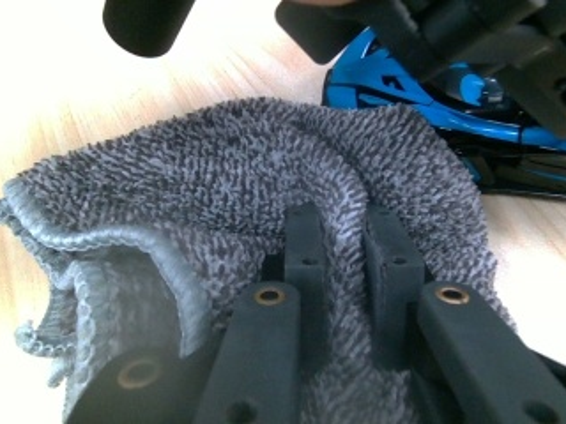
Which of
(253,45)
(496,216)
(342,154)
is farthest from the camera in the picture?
(253,45)

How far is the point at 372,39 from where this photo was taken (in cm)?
12.8

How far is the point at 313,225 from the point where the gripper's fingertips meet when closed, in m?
0.034

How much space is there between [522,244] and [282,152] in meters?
0.079

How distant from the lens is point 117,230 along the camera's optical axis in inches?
3.24

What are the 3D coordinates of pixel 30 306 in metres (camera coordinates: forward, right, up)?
(0.136, -0.086, -0.032)

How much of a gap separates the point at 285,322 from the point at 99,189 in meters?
0.056

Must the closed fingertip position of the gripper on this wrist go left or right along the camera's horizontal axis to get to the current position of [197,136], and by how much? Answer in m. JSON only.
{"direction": "left", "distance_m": 0.035}

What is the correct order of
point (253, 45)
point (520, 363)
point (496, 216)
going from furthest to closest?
point (253, 45) > point (496, 216) > point (520, 363)

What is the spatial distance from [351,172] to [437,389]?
0.151 feet

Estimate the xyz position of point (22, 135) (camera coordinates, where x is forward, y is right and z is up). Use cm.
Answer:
(17.9, -11.7, 3.5)

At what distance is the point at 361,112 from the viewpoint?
0.303 feet

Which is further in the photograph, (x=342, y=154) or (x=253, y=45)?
(x=253, y=45)

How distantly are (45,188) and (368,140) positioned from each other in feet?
0.244

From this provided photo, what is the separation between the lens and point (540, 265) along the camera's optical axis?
10.8 cm

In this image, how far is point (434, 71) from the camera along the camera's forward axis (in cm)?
6.1

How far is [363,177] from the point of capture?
0.089 metres

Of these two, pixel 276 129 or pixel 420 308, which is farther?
pixel 276 129

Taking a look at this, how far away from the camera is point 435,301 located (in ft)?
0.199

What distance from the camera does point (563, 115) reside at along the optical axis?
0.086 m

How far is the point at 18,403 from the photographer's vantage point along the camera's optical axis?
121 mm

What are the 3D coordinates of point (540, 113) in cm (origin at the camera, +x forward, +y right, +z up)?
(8.7, 6.1, 2.3)

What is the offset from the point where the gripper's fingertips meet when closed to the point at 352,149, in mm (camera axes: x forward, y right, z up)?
(-22, 1, 21)

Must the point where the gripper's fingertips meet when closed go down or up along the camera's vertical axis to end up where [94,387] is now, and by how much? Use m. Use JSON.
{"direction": "down", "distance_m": 0.017}

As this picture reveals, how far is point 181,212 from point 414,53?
5.8cm

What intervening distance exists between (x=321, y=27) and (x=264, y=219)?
0.048 m
